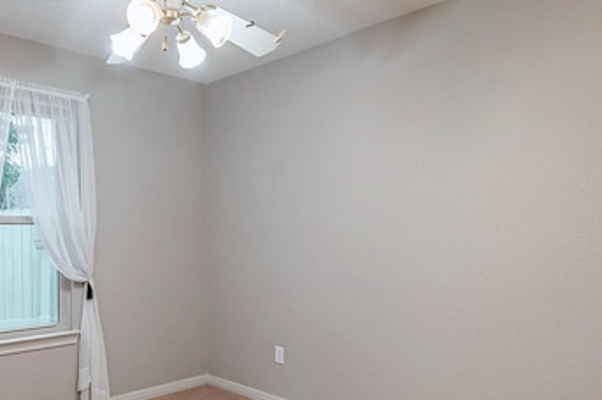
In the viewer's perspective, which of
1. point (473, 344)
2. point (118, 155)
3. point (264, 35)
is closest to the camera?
point (264, 35)

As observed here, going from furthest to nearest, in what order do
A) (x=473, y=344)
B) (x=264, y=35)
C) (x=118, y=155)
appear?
(x=118, y=155) > (x=473, y=344) > (x=264, y=35)

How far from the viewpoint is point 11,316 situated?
314 centimetres

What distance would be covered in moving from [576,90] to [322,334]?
199 cm

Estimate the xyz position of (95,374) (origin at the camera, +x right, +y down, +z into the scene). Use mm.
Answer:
(-1400, 1194, 3392)

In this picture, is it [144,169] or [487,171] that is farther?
[144,169]

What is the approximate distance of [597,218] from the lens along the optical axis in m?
2.62

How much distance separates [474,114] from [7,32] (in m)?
2.80

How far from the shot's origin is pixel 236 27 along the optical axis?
225 cm

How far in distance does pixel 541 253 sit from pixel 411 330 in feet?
2.69

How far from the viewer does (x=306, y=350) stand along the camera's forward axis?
3667 mm

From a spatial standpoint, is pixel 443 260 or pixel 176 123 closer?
pixel 443 260

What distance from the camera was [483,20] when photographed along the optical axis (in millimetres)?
3002

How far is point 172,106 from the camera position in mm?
4186

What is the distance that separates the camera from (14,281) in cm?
318

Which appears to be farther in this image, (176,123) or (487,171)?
(176,123)

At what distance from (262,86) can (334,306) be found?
1697 millimetres

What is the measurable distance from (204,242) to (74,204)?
125 centimetres

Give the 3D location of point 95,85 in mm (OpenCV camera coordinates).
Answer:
(-1470, -823, 3651)

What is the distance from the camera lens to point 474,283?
2954mm

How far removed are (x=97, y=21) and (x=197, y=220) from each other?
1.80 metres

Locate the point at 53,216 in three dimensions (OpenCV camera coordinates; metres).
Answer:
(-1.63, 0.11, 3.28)

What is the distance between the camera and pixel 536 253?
9.11ft
